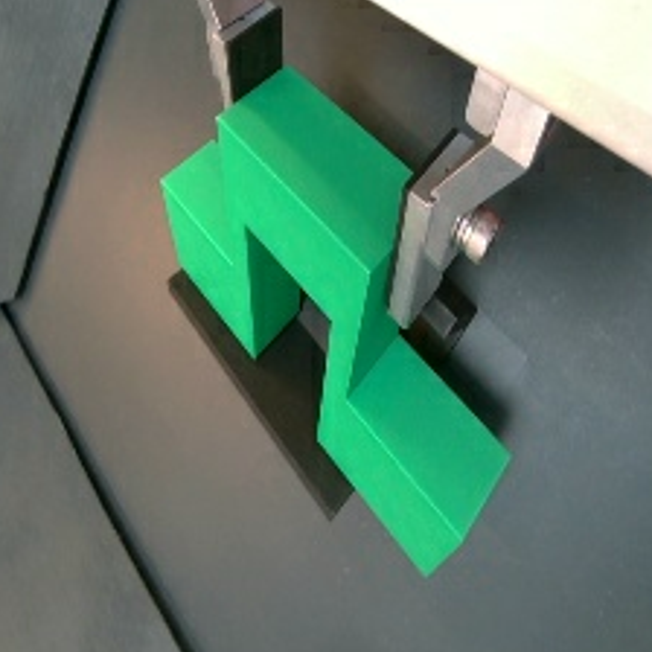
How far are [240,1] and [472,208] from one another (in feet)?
0.276

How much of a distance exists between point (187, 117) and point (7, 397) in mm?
215

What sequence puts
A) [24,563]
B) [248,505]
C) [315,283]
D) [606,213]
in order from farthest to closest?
[24,563]
[248,505]
[606,213]
[315,283]

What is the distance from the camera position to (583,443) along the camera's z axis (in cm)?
18.4

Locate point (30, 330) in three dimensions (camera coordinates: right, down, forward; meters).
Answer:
(-0.234, 0.003, 0.346)

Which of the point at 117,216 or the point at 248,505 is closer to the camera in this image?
the point at 248,505

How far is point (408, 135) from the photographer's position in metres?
0.208

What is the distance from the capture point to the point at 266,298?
0.194 m

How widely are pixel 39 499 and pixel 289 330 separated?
0.214 meters

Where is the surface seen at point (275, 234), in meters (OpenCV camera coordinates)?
(-0.016, -0.022, 0.143)

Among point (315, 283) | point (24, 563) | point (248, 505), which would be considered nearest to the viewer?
point (315, 283)

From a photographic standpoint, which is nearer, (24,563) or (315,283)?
(315,283)

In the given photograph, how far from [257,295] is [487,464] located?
0.098 metres

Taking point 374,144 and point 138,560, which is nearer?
point 374,144

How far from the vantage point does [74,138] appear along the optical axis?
0.311m

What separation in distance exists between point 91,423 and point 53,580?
7.9cm

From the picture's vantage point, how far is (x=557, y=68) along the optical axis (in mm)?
67

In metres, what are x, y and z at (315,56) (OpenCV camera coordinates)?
(-0.005, -0.102, 0.226)

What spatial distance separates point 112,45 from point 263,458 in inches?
8.87

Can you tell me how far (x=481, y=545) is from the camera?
204mm

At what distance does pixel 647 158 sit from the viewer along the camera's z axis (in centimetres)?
6.5

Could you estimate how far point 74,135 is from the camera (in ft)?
1.020

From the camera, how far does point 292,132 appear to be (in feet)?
0.449
